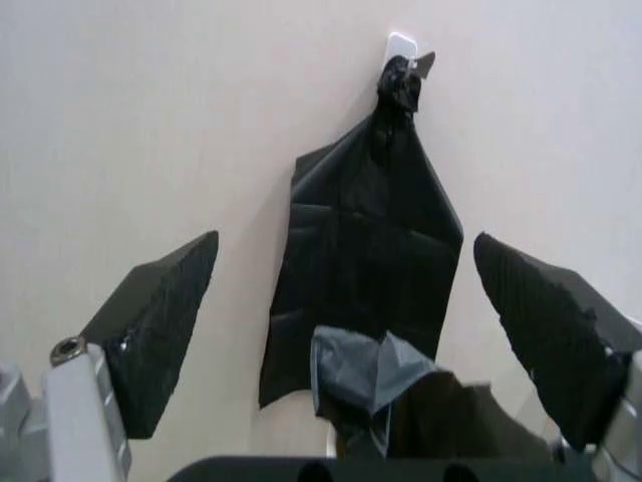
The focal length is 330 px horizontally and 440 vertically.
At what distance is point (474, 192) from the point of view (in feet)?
1.893

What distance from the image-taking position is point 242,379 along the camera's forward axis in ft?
1.706

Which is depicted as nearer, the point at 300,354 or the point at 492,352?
the point at 300,354

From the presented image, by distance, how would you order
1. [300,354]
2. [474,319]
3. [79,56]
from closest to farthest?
[79,56], [300,354], [474,319]

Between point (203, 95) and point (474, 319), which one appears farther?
point (474, 319)

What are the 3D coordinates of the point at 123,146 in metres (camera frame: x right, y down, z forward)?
(-0.249, -0.091, 0.411)

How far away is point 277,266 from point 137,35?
0.287 m

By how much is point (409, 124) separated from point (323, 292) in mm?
228

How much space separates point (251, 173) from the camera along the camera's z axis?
1.517 feet

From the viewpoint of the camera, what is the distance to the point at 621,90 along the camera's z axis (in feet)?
2.052

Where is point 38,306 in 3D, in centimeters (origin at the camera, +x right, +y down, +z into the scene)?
(-36.5, 6.3, 41.9)

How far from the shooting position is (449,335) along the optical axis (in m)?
0.624

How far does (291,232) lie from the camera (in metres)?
0.431

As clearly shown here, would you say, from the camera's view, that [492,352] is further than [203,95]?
Yes

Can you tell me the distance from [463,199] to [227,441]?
507 millimetres

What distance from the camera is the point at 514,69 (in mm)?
551

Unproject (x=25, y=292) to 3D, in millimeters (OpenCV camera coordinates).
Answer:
(-375, 48, 411)

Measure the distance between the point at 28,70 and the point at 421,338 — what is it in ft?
1.958

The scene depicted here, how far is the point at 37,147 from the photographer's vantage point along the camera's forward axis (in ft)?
1.266

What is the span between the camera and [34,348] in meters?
0.427

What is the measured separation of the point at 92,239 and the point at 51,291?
0.241 feet

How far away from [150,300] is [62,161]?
425mm

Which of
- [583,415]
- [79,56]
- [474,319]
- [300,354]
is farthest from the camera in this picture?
[474,319]
